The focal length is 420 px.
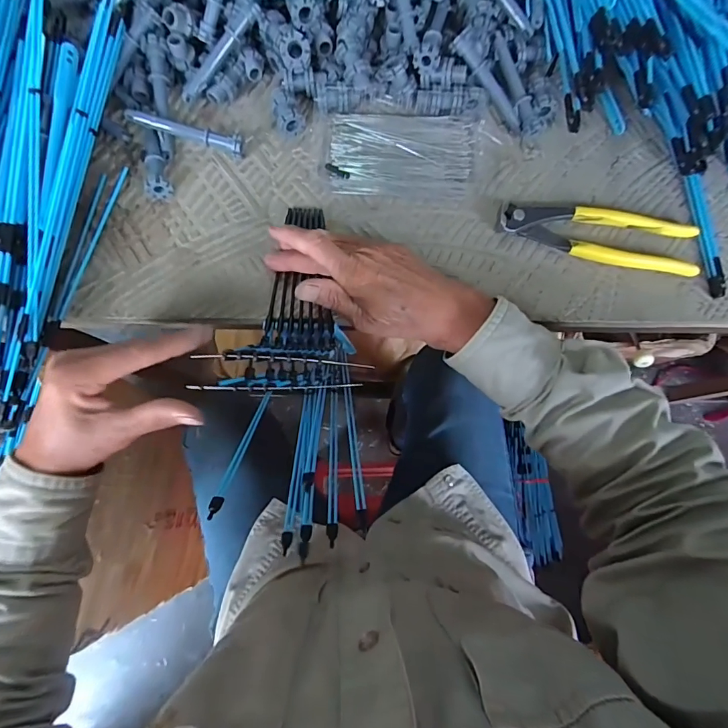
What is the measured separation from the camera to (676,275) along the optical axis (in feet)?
1.162

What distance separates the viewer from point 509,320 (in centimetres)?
29.8

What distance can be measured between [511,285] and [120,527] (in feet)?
1.902

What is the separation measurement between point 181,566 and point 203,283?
0.715 metres

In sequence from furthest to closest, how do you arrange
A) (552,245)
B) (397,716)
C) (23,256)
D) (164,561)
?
1. (164,561)
2. (552,245)
3. (23,256)
4. (397,716)

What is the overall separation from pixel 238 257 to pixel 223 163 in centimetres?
9.1

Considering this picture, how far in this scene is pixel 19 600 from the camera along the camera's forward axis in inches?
10.08

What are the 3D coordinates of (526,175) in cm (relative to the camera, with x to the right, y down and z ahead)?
(14.5, -16.8, 37.7)

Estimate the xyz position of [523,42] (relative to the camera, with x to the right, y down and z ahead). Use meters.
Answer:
(0.143, -0.288, 0.378)

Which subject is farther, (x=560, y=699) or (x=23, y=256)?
(x=23, y=256)

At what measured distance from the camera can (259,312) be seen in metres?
0.345

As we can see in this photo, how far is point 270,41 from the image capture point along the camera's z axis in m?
0.364

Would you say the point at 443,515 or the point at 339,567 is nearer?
the point at 339,567

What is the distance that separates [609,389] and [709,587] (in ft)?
0.379

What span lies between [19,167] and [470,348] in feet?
1.189

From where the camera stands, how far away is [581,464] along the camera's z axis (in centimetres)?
28.8

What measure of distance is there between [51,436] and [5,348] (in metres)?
0.105

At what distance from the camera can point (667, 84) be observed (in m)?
0.340

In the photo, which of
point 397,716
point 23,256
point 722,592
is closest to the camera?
point 397,716

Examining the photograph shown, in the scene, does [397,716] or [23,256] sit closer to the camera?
[397,716]

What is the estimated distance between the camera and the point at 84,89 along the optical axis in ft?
1.086

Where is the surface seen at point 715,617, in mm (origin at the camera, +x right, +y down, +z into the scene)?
(175, 126, 210)

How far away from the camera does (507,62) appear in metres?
0.368
